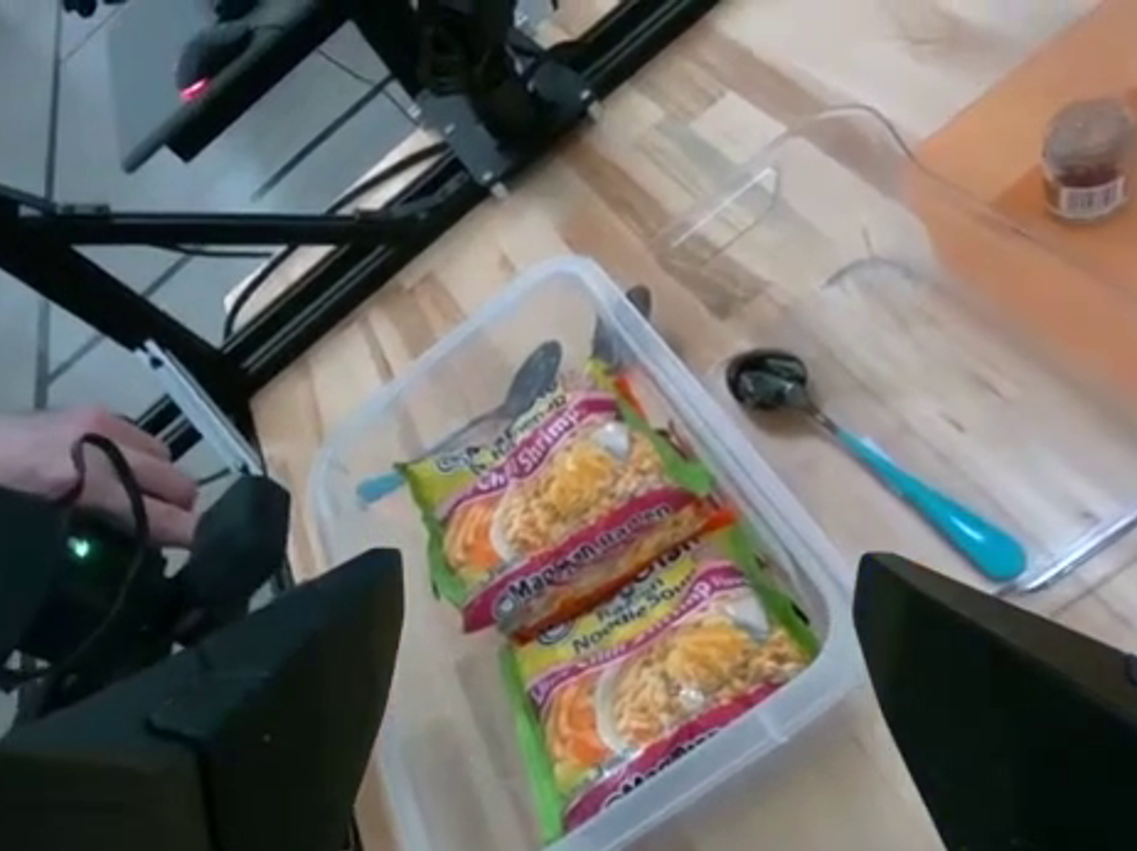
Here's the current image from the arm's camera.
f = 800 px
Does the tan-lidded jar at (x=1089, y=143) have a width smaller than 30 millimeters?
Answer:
Nope.
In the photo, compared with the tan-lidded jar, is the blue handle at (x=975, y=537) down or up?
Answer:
Down.
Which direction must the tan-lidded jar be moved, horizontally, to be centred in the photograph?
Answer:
Left.
